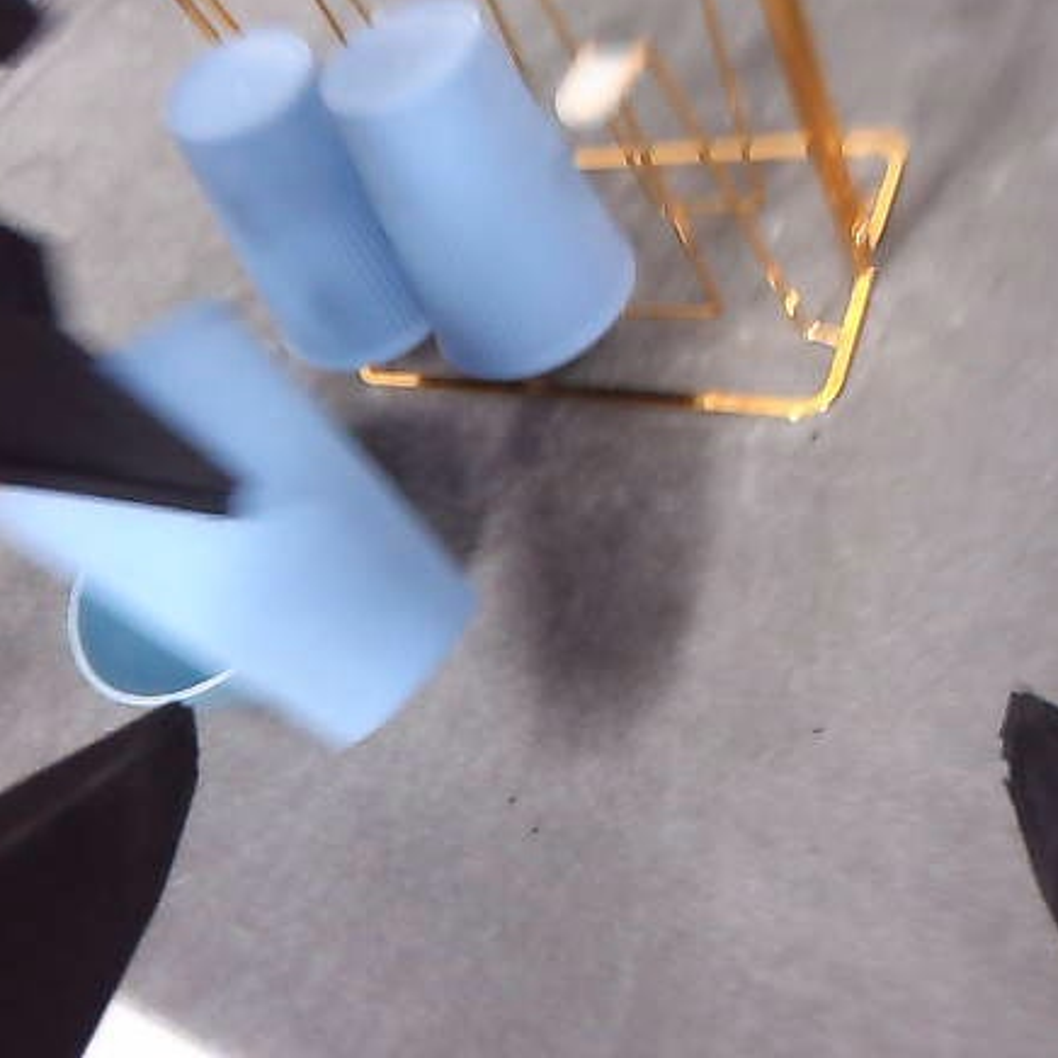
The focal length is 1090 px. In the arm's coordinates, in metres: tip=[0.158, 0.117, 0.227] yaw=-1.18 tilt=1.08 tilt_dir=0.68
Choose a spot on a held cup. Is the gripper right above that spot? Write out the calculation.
Held cup: at (229, 586)
Spot straight below the gripper: (989, 1044)
Error right in the image ≈ -0.115 m
Error up in the image ≈ 0.072 m
Image right, in the arm's axes = (cos(yaw), sin(yaw)) = (cos(-1.18), sin(-1.18)) = (0.381, -0.925)
Image up, in the arm's axes = (-sin(yaw), cos(yaw)) = (0.925, 0.381)
Move = error right * image right + error up * image up = -0.115 * (0.381, -0.925) + 0.072 * (0.925, 0.381) = (0.023, 0.134) m
New position = tip + move = (0.158, 0.117) + (0.023, 0.134) = (0.181, 0.251) m
Length of the move = sqrt(0.023^2 + 0.134^2) = 0.136 m
Lined up (within 0.02 m)? 0.136 >= 0.02, so no
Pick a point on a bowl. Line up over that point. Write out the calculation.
Bowl: at (132, 653)
Spot straight below the gripper: (989, 1044)
Error right in the image ≈ -0.278 m
Error up in the image ≈ 0.141 m
Image right, in the arm's axes = (cos(yaw), sin(yaw)) = (cos(-1.18), sin(-1.18)) = (0.381, -0.925)
Image up, in the arm's axes = (-sin(yaw), cos(yaw)) = (0.925, 0.381)
Move = error right * image right + error up * image up = -0.278 * (0.381, -0.925) + 0.141 * (0.925, 0.381) = (0.025, 0.311) m
New position = tip + move = (0.158, 0.117) + (0.025, 0.311) = (0.183, 0.428) m
Length of the move = sqrt(0.025^2 + 0.311^2) = 0.312 m
Lined up before the move (within 0.02 m)? 0.312 >= 0.02, so no
